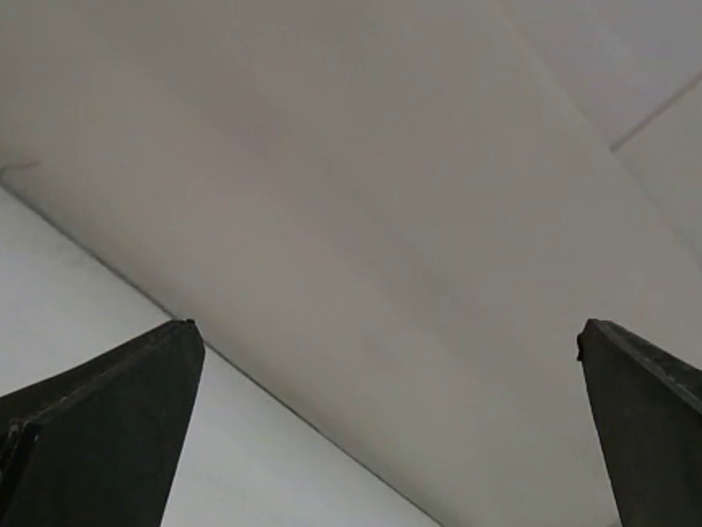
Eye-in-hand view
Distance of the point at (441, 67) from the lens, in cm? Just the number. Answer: 72.3
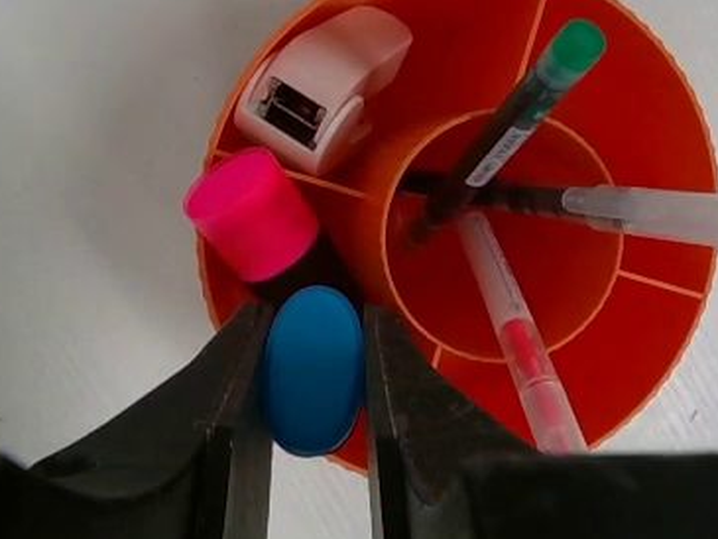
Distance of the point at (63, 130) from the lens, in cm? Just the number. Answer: 27.5
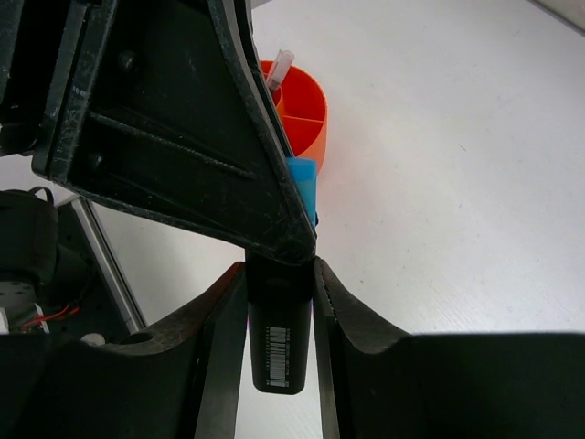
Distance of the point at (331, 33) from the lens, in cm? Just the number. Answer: 54.3
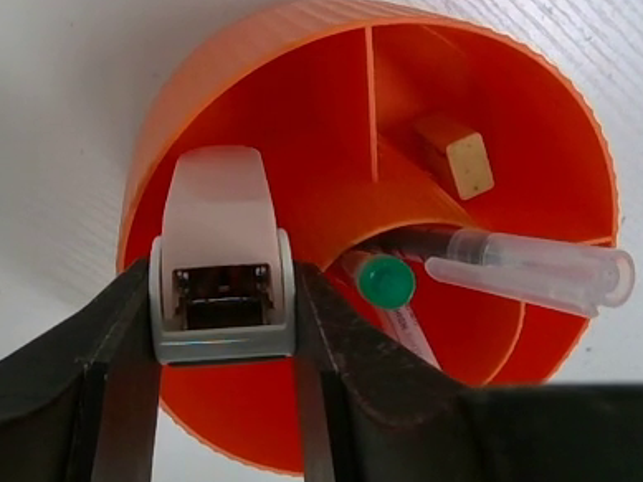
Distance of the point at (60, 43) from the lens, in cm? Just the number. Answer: 22.3
